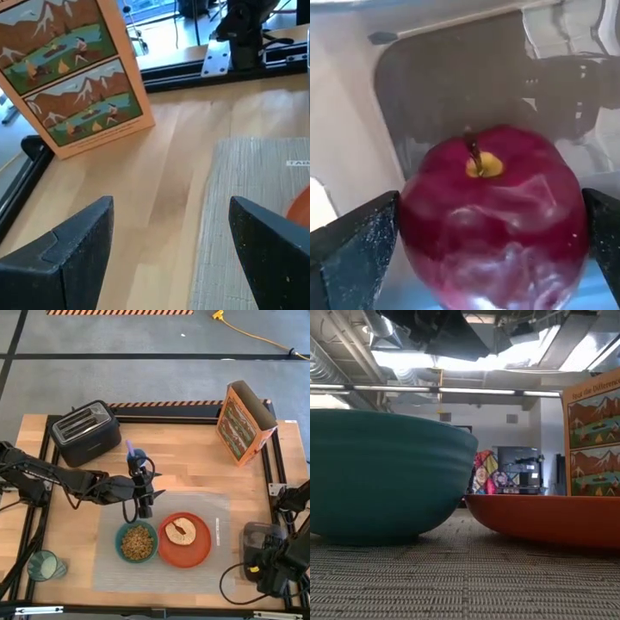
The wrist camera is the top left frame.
| gripper tip distance to the cereal box seen at column 53, row 70 | 36.4 centimeters |
